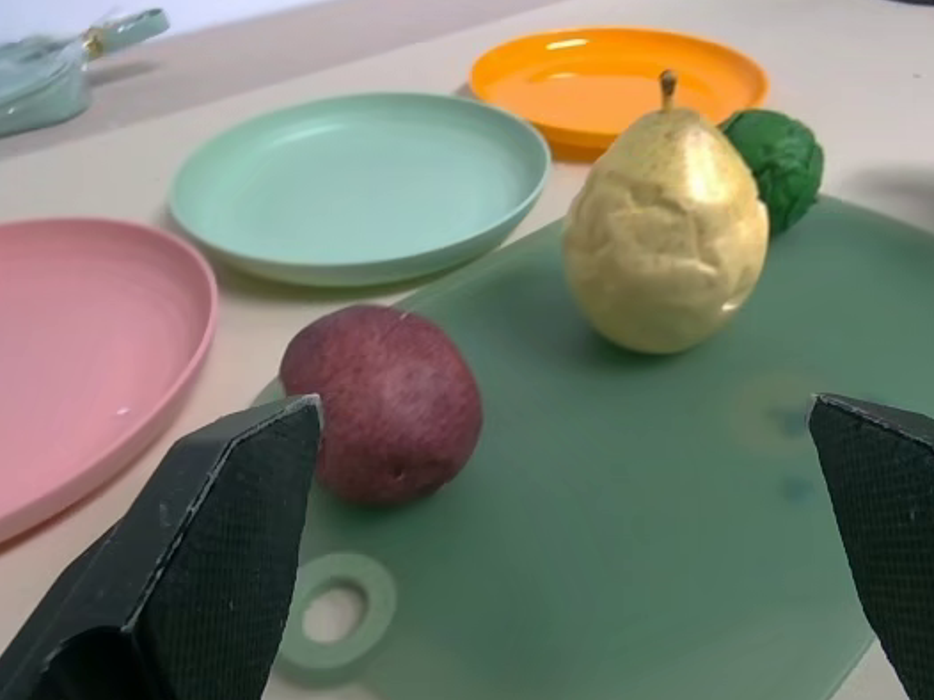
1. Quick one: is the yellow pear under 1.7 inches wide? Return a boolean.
false
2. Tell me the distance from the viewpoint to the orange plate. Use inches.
around 19.5 inches
